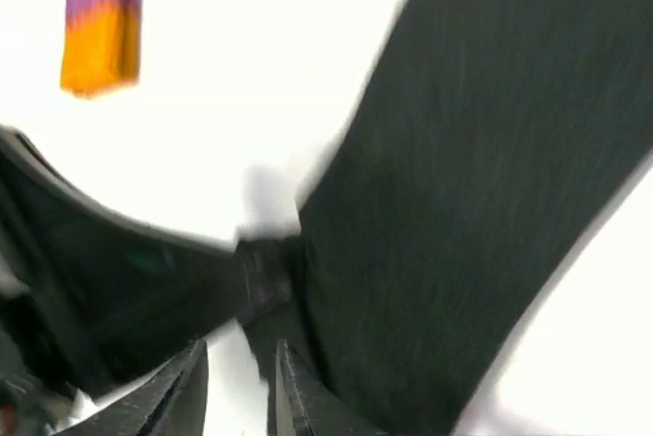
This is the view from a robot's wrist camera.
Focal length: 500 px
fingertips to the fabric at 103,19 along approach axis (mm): 233
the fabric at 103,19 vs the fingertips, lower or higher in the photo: higher
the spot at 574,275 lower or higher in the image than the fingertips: higher
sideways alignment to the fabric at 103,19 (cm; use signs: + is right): -9.0
